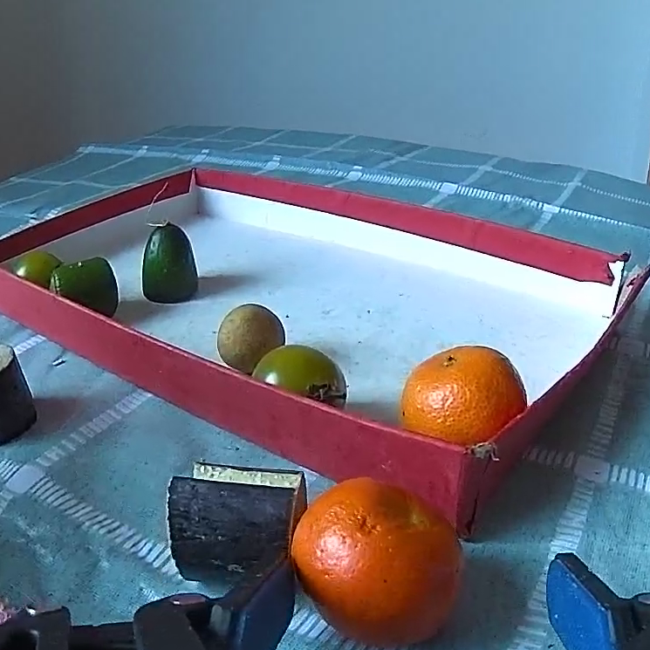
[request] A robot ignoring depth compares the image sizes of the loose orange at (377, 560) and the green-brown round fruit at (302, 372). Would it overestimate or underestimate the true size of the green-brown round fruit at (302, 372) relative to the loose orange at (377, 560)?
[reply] Underestimate
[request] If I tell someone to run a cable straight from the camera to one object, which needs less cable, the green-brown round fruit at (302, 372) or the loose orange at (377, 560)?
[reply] The loose orange
